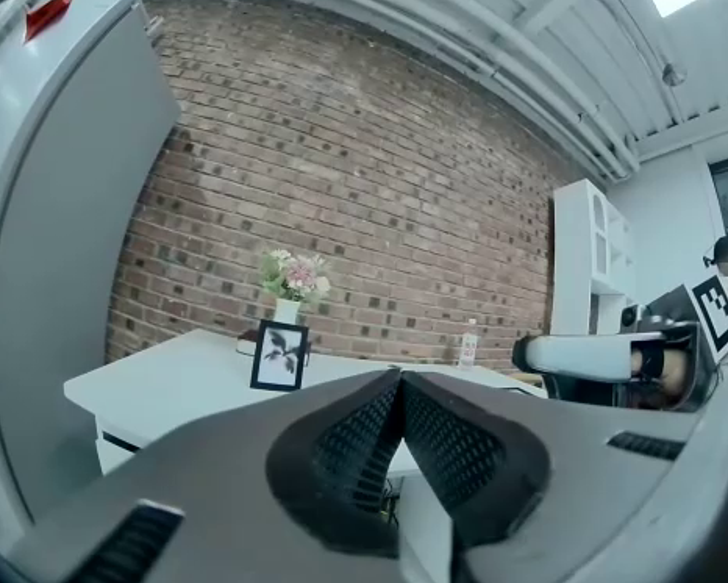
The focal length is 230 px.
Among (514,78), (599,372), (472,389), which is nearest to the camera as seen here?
(472,389)

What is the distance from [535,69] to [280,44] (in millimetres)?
1616

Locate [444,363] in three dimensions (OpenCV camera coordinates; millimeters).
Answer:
(369, 351, 1076)

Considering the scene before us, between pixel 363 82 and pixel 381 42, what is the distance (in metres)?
0.406

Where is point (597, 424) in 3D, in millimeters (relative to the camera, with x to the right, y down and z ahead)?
(56, 38, 40)

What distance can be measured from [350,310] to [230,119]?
0.953 meters

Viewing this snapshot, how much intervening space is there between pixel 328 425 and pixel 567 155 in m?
2.550

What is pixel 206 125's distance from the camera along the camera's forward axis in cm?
76.7

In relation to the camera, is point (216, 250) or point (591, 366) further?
point (216, 250)

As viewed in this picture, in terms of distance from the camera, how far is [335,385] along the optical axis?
0.100 metres

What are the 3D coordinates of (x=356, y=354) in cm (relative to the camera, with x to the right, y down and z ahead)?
(-3.1, 25.3, 96.8)

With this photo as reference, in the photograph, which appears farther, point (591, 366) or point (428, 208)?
point (428, 208)

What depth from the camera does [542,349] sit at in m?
0.132

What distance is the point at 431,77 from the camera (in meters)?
1.016

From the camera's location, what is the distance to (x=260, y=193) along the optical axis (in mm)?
848

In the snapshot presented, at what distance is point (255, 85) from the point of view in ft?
2.607

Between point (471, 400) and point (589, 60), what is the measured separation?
2.451 metres

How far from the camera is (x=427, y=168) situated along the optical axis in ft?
3.351

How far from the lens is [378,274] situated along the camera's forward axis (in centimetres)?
98.1

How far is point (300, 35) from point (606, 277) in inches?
90.97

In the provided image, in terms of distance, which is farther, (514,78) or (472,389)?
(514,78)

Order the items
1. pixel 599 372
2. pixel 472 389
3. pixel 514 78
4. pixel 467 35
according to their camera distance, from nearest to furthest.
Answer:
pixel 472 389
pixel 599 372
pixel 467 35
pixel 514 78

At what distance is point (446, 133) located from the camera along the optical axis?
1046 millimetres
